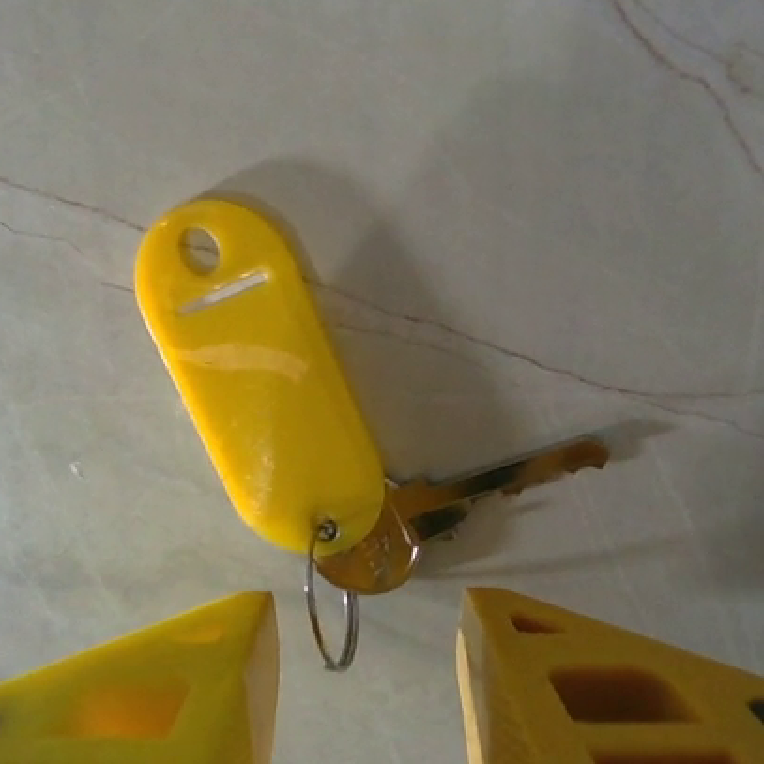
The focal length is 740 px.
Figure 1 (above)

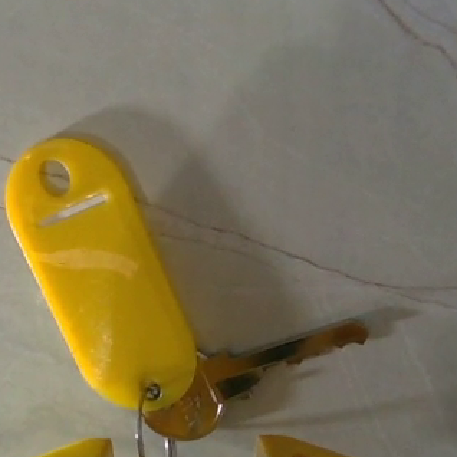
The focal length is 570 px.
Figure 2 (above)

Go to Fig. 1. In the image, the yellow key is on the left.
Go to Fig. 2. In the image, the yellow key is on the left.
